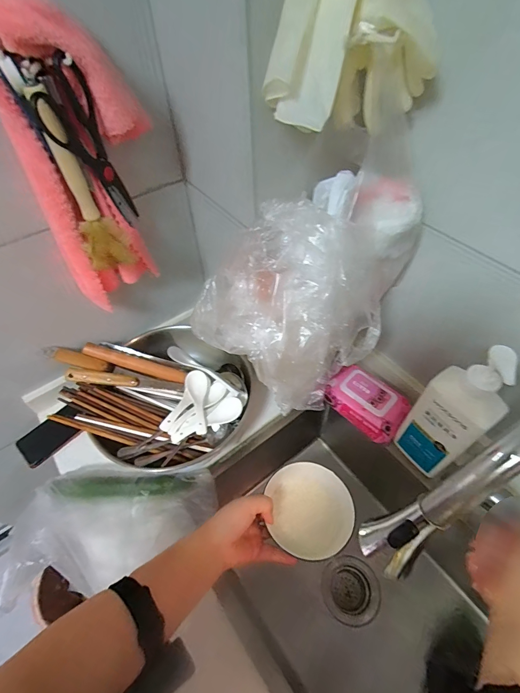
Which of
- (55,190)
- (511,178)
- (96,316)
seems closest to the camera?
(511,178)

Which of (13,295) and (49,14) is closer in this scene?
(49,14)

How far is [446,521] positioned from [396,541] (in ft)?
0.182

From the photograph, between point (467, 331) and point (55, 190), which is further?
point (467, 331)

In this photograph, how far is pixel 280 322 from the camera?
16.16 inches

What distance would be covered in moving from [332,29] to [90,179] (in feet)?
1.093

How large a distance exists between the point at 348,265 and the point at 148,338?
0.484 metres

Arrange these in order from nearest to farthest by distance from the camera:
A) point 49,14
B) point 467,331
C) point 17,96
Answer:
point 49,14
point 17,96
point 467,331

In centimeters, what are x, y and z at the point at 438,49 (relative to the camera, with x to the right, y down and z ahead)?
(19.3, -32.3, 37.6)

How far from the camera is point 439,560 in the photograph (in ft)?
2.249

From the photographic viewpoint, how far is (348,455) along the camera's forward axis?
95.4 cm

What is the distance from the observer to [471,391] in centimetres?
45.0

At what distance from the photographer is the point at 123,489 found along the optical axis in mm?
582

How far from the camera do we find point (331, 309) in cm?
39.8

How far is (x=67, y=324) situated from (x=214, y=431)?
657 millimetres

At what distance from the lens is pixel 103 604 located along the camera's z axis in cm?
35.3

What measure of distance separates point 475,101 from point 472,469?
40.0 cm

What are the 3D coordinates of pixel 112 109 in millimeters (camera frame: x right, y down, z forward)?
(-168, -271, 395)

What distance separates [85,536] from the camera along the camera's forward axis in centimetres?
52.1

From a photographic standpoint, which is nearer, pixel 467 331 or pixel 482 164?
pixel 482 164

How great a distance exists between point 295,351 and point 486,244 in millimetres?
292

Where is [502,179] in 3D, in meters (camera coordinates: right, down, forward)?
(0.289, -0.199, 0.412)

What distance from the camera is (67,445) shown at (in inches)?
26.59
